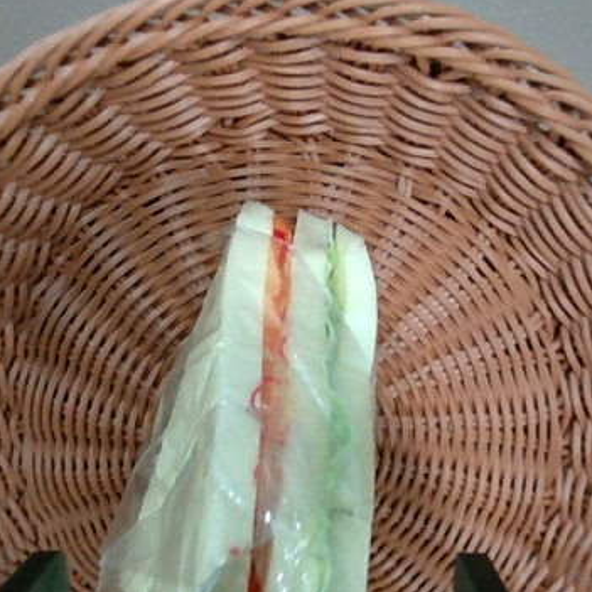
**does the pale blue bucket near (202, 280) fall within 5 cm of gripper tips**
Can't see any pale blue bucket.

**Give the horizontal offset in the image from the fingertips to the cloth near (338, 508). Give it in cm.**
Not in frame.

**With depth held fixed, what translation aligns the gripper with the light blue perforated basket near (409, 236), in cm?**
No light blue perforated basket in view.

**Give a pixel on the reddish-brown wicker basket, and its distance along the optical axis in cm.**
(564, 277), 23.2 cm

**the move, not forward, that aims the claw at the sandwich near (269, 462), in cm?**
0.1 cm right, 2.5 cm up.

